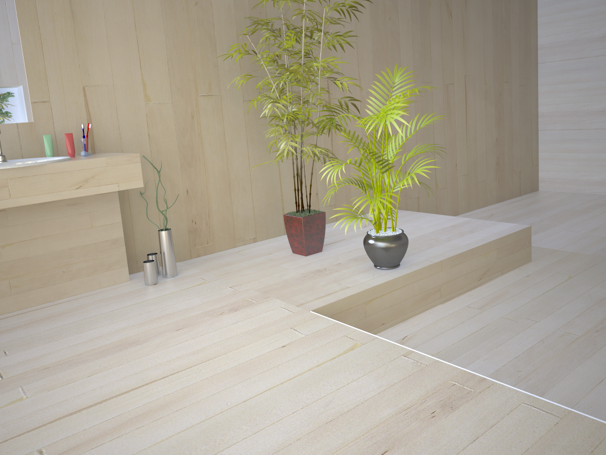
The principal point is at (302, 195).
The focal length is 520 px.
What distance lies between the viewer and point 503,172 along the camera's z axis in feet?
19.7

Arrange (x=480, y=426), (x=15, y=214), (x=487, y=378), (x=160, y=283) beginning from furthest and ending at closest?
(x=160, y=283), (x=15, y=214), (x=487, y=378), (x=480, y=426)

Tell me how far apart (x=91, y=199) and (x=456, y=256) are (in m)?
2.17

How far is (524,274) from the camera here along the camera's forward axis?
11.6ft

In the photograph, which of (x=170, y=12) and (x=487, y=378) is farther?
(x=170, y=12)

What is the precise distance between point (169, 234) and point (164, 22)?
134cm

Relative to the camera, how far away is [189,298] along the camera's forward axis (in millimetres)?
2755

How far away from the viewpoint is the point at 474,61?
18.0 feet

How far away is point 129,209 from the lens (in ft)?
10.7

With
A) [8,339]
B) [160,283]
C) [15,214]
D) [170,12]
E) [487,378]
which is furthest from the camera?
[170,12]

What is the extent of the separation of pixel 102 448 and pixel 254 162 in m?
2.51

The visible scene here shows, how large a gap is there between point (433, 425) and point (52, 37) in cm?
273

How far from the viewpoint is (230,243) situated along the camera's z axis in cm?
374

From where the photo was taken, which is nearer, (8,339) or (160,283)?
(8,339)

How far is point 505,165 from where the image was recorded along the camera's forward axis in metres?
6.00

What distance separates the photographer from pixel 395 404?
163 cm

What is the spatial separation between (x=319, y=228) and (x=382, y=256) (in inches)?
24.1

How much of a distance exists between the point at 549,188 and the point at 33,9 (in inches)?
230

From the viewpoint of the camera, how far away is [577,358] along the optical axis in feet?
7.72

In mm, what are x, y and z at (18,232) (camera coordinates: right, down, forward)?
(-1495, 192, 2754)

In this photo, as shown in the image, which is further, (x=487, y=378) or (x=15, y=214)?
(x=15, y=214)

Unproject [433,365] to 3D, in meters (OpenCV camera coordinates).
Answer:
(0.46, 0.60, 1.85)

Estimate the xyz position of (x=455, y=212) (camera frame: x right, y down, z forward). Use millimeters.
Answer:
(1587, 176, 5455)
